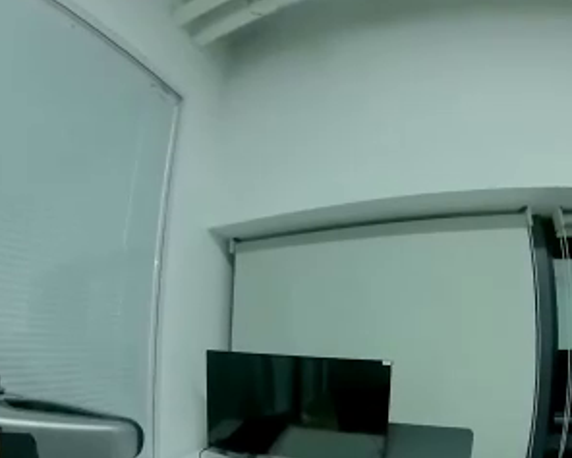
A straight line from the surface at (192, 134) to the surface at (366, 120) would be 86 centimeters long.
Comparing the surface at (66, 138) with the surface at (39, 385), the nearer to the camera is the surface at (39, 385).
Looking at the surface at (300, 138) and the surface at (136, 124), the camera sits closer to the surface at (136, 124).
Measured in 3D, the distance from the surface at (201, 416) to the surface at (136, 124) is 139 centimeters.
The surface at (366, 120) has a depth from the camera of 137 centimeters.
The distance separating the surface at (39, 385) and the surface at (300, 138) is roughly 148 centimeters.
